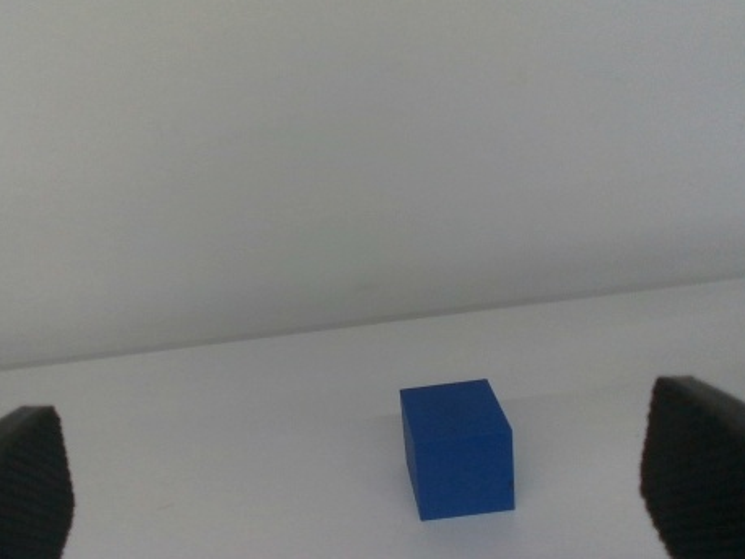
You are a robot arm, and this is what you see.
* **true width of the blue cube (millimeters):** 54
